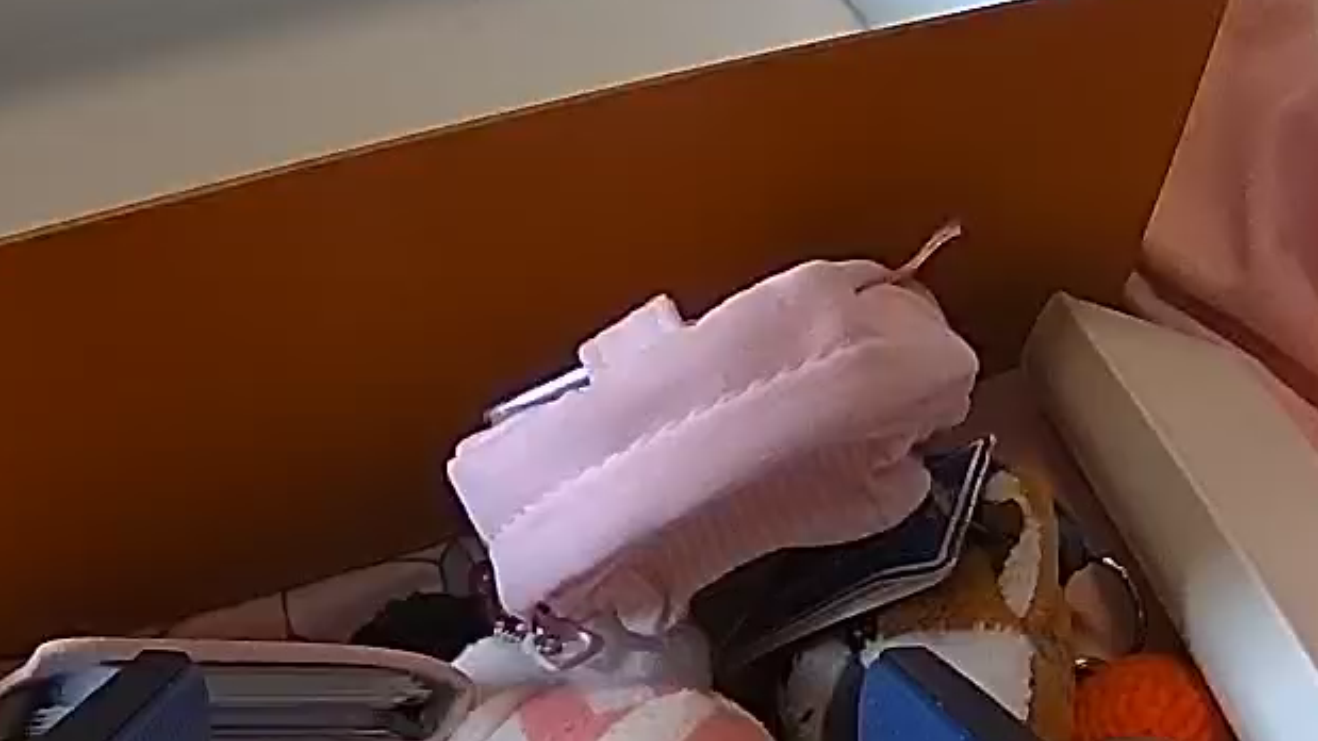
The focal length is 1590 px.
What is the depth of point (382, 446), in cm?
31.2
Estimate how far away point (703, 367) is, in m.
0.226
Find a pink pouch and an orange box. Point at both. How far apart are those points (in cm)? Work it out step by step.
Pink pouch: pixel (744, 431), depth ≈ 22.3 cm
Orange box: pixel (260, 47), depth ≈ 46.6 cm
Difference in the image plane ≈ 14.5 cm
Depth difference = 46.6 − 22.3 = 24.3 cm
Total distance = √(difference in the image plane² + depth difference²) = √(14.5² + 24.3²) = 28.3 cm
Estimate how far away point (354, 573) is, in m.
0.340
